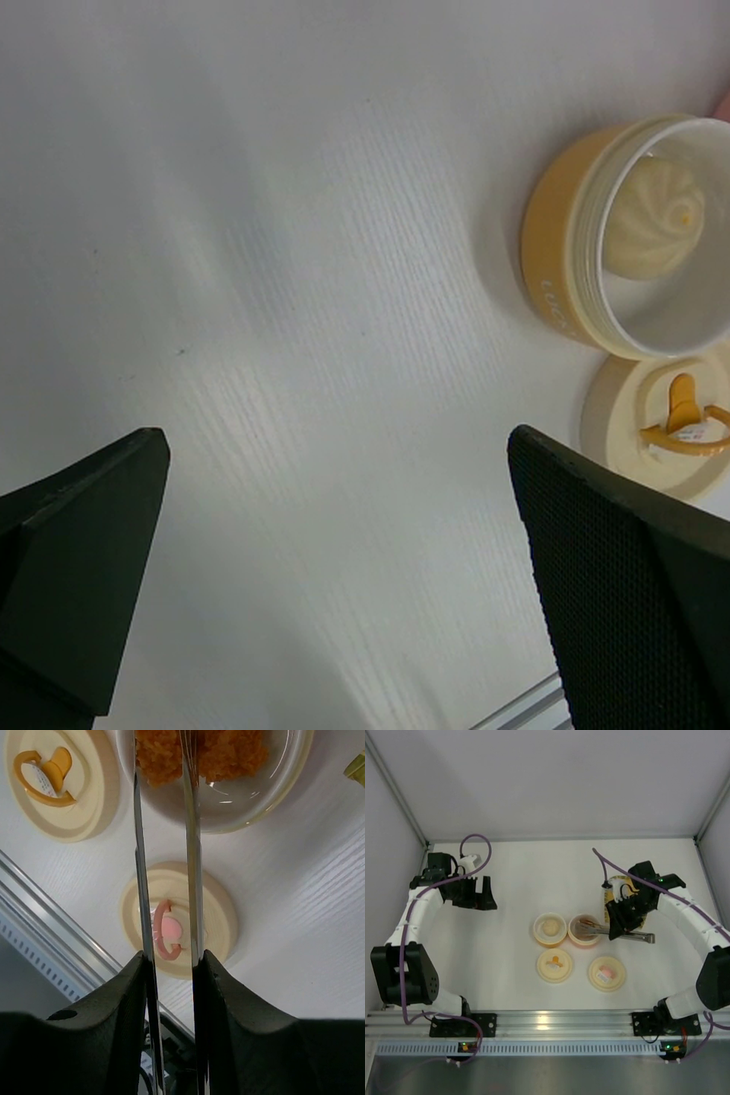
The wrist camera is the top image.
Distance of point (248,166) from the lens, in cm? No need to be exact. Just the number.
25

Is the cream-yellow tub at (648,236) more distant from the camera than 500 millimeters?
no

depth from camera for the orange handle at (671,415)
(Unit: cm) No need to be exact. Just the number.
35

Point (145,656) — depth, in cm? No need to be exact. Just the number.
28

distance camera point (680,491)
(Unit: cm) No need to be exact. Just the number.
38

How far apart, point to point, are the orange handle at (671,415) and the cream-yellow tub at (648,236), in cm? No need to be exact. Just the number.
12

